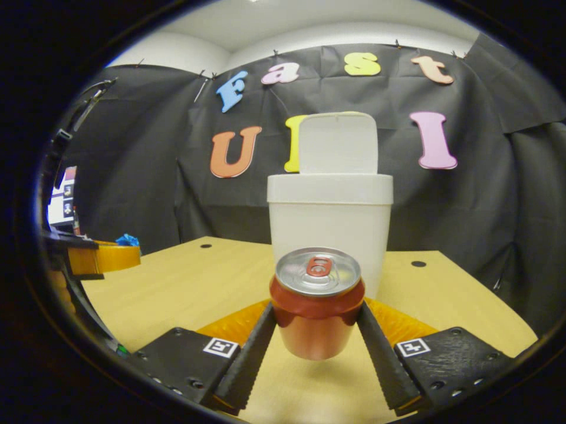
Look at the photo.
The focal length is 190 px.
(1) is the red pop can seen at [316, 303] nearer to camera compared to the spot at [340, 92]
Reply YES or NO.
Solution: YES
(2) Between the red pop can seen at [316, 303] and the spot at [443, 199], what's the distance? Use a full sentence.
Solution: Between the red pop can seen at [316, 303] and the spot at [443, 199], the distance is 0.741 metres.
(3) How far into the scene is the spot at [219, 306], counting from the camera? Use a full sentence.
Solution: The spot at [219, 306] appears at a camera distance of 0.356 metres.
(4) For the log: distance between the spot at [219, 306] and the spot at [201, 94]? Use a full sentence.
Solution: Measured point to point, the spot at [219, 306] and the spot at [201, 94] are 1.426 metres apart.
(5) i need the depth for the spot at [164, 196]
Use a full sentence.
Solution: The depth of the spot at [164, 196] is 0.955 metres.
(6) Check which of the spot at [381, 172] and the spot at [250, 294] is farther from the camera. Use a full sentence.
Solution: Given the spot at [381, 172] and the spot at [250, 294], the farther one from the lens is the spot at [381, 172].
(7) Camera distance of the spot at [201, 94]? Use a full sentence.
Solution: The camera is separated from the spot at [201, 94] by 0.999 metres.
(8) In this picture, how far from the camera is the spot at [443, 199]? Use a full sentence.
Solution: In this image, the depth of the spot at [443, 199] is roughly 0.526 metres.
